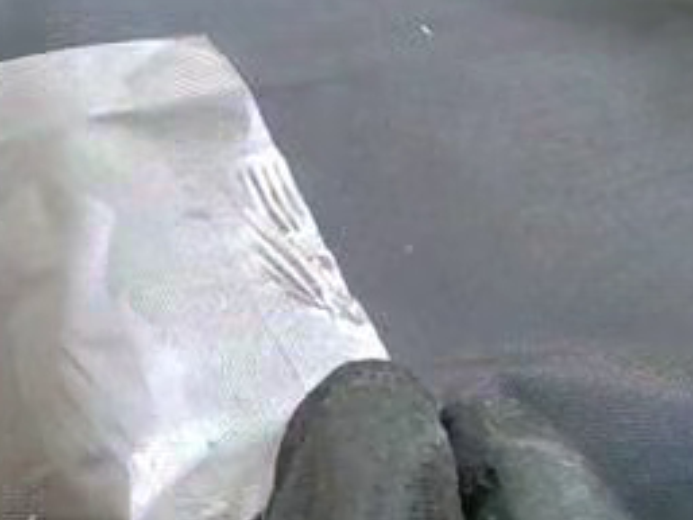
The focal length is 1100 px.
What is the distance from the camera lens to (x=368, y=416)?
0.258ft

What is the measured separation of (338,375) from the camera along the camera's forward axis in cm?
8.8

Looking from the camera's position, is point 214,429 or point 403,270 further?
point 403,270

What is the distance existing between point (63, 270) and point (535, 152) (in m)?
0.08

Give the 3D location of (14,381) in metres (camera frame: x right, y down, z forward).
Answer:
(-0.035, 0.013, 0.118)

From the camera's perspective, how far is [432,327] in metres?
0.14

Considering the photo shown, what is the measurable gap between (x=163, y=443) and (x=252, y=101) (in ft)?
0.22

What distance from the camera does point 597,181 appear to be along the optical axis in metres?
0.16

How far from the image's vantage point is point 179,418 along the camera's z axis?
113 millimetres

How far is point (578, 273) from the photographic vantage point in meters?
0.15

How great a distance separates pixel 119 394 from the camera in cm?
11.4

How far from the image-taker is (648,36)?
7.41 inches

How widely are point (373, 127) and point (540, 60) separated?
34 mm

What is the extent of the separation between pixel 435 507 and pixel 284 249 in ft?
0.23

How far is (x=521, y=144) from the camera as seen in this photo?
6.68 inches

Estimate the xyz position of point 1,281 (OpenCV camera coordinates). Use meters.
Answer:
(-0.039, 0.003, 0.127)

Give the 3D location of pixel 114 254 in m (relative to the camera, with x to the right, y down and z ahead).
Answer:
(-0.027, 0.000, 0.130)
